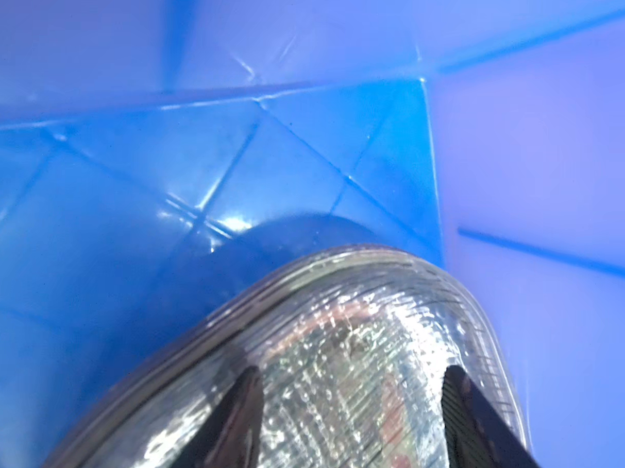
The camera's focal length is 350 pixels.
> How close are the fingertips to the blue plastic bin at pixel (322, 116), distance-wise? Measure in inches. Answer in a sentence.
The gap between the jaw tips and the blue plastic bin at pixel (322, 116) is about 2.9 inches.
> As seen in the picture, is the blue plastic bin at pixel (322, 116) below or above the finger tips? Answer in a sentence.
In the picture, the blue plastic bin at pixel (322, 116) is above the finger tips.
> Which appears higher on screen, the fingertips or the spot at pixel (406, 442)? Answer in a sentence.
The fingertips are higher in the frame.
